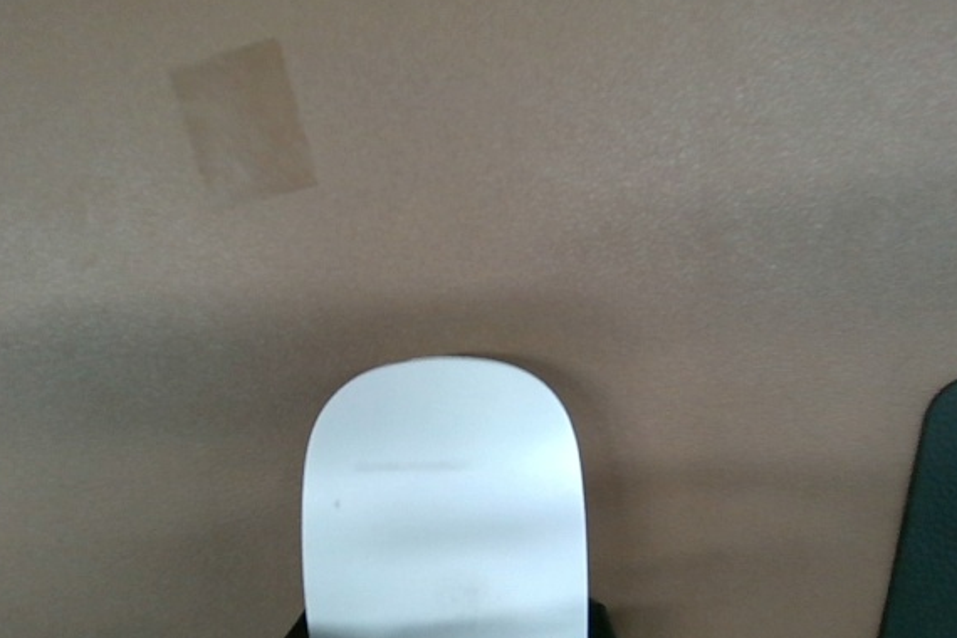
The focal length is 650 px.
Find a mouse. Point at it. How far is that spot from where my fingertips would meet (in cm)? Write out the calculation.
Where the fingertips would meet: pixel (456, 634), depth ≈ 16.4 cm
Mouse: pixel (445, 561), depth ≈ 13.5 cm
Ahead = object depth − fingertip depth = 13.5 − 16.4 = -2.9 cm
Right of the fingertips ≈ 0.0 cm
Down from the fingertips ≈ -2.6 cm
Straight-line distance = √(ahead² + right² + down²) = √((-2.9)² + 0.0² + (-2.6)²) = 3.9 cm
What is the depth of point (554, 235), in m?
0.137
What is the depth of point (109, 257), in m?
0.139
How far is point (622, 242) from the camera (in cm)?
13.8
